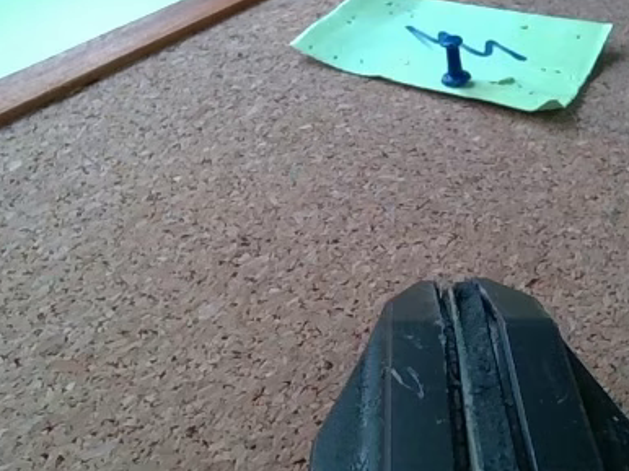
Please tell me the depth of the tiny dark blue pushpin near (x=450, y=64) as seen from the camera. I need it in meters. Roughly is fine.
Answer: Close to 0.18 meters.
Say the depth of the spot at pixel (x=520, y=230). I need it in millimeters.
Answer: Maybe 132 millimeters.
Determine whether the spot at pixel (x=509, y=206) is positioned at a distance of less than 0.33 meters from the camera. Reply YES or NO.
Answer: YES
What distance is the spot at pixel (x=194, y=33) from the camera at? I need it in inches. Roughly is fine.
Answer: 8 inches from the camera.
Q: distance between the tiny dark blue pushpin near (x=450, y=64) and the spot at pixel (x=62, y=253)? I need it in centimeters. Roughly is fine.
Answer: ~11 centimeters
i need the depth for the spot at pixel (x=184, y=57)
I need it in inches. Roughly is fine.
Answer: Roughly 8 inches from the viewpoint.
